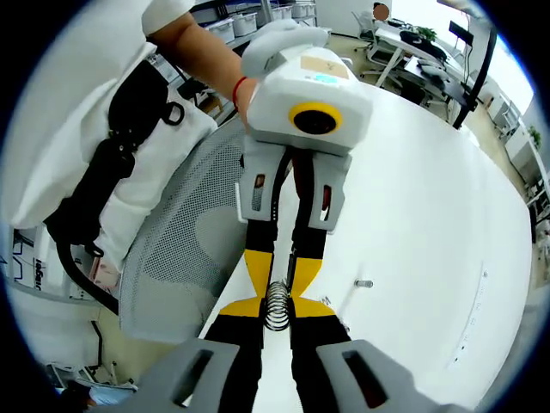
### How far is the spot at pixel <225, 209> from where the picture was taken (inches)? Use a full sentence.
In this image, the depth of the spot at pixel <225, 209> is roughly 12.8 in.

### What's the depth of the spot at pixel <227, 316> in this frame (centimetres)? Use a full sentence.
The range from the camera to the spot at pixel <227, 316> is 7.7 cm.

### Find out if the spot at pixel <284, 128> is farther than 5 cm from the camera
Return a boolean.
True

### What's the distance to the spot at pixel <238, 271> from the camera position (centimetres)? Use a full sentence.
The spot at pixel <238, 271> has a depth from the camera of 31.6 cm.

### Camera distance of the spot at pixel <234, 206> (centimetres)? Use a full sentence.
From the lens, the spot at pixel <234, 206> is about 33.3 cm away.

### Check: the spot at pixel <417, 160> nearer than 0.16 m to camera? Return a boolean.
False

